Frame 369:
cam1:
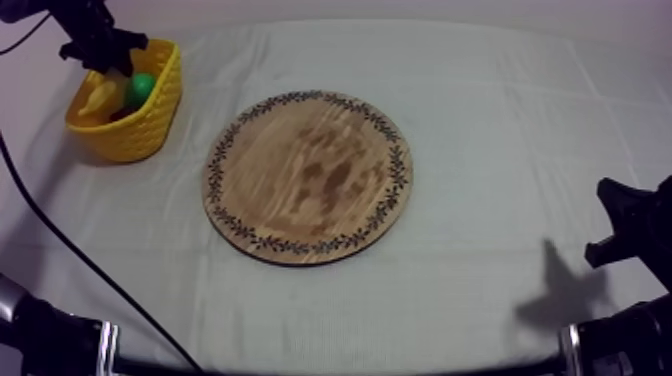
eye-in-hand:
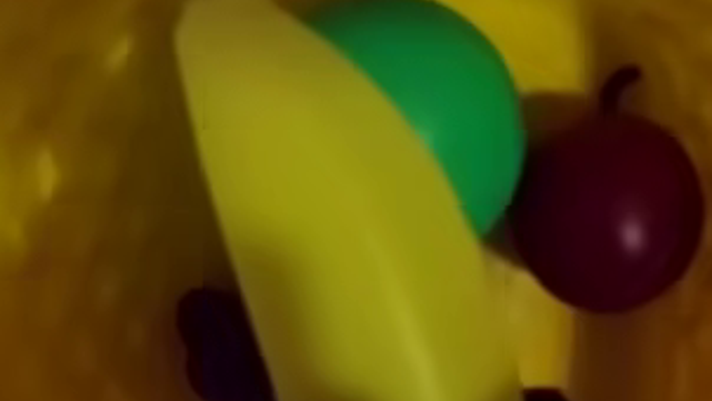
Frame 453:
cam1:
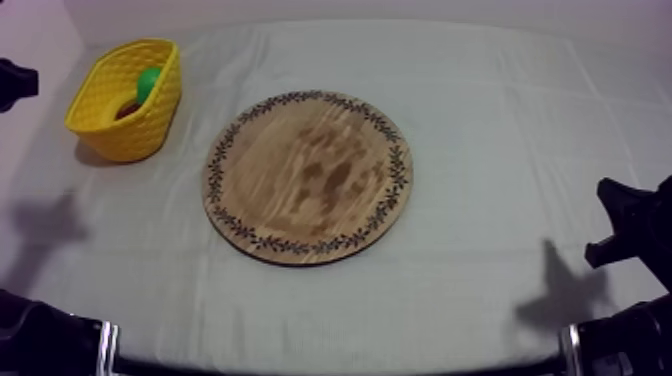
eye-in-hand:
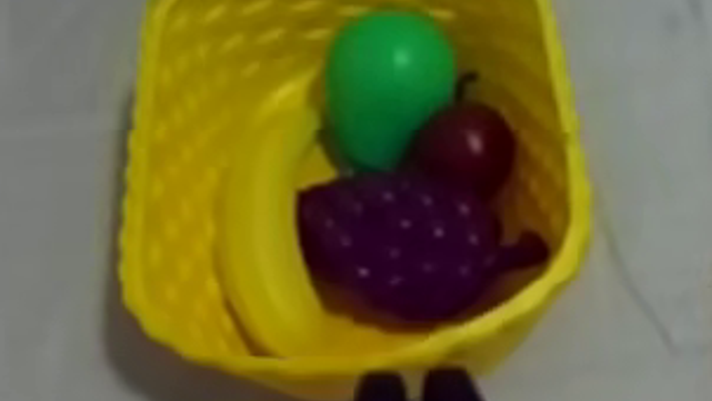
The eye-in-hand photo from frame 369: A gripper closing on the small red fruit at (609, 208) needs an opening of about 5 centimeters.
